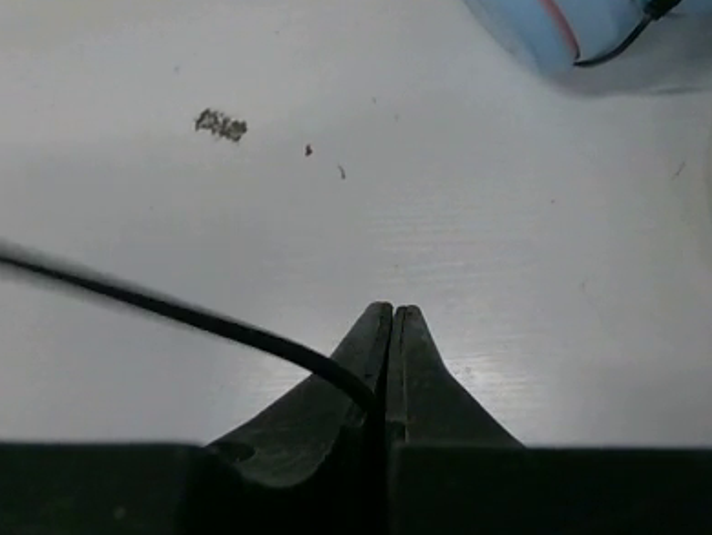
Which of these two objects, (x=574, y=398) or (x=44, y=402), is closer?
(x=574, y=398)

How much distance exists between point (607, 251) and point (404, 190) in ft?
0.285

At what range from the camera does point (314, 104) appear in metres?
0.325

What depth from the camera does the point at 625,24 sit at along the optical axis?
225 mm

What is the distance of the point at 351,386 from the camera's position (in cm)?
9.9

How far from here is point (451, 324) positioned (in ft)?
0.929

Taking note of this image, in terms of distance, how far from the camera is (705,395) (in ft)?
0.802

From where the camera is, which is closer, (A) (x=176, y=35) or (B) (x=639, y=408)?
(B) (x=639, y=408)

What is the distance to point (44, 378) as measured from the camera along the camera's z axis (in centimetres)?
35.1

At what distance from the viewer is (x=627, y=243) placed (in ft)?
0.863

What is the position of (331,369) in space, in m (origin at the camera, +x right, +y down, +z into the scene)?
(-0.003, 0.015, 0.106)

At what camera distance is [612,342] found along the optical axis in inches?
10.20

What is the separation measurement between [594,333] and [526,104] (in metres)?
0.097

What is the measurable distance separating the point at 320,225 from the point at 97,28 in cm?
17.5

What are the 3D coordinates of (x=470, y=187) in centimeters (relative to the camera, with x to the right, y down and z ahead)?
(4.7, -3.3, 29.0)

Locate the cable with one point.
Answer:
(97,283)

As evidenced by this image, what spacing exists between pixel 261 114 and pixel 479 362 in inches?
5.99

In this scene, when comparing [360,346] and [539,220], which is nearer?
[360,346]
